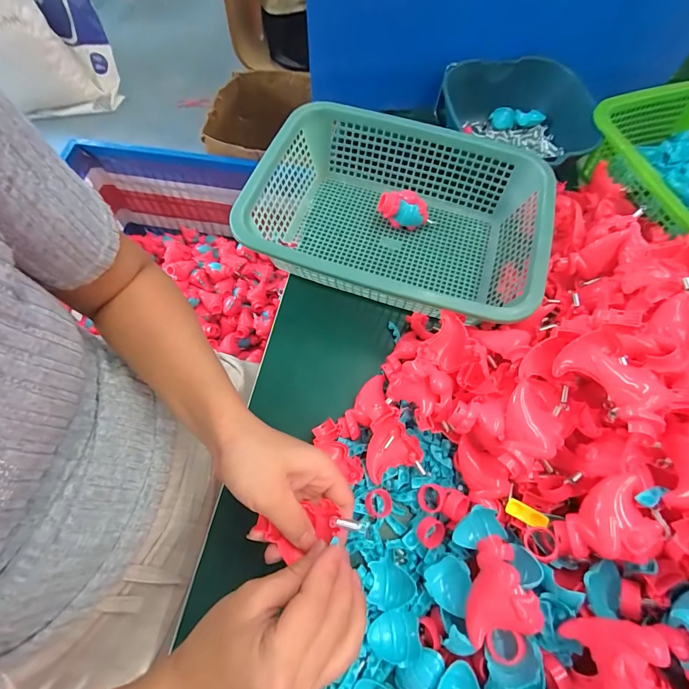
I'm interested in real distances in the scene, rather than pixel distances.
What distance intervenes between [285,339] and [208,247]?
0.725 meters

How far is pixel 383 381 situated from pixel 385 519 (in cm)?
14.2

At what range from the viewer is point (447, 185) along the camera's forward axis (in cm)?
52.6

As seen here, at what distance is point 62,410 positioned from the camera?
0.249m

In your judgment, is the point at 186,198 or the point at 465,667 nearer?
the point at 465,667

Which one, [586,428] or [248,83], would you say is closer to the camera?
[586,428]

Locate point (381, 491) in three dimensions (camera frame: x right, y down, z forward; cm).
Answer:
(3.7, 14.7, 36.5)

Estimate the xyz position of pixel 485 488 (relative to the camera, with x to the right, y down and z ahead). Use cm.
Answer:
(13.3, 13.7, 34.6)

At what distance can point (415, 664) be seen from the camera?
0.299 meters

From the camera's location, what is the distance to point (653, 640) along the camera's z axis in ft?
0.751

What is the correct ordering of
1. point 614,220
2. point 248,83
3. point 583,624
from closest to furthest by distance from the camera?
point 583,624
point 614,220
point 248,83

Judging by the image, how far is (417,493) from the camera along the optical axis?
360 millimetres

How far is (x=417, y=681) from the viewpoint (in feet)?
0.968

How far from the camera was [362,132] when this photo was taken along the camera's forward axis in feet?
1.644

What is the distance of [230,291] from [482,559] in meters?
0.853

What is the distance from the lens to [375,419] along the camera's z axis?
1.200 feet

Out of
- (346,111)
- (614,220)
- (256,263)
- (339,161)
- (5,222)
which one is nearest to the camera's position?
(5,222)

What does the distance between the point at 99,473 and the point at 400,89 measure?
79.2 centimetres

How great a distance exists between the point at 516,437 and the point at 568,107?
548 mm

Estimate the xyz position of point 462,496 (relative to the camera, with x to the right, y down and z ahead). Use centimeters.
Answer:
(11.2, 14.3, 34.5)

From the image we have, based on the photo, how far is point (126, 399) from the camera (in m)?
0.339

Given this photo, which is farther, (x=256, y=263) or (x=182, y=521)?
(x=256, y=263)

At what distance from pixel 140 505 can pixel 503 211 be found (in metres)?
0.553
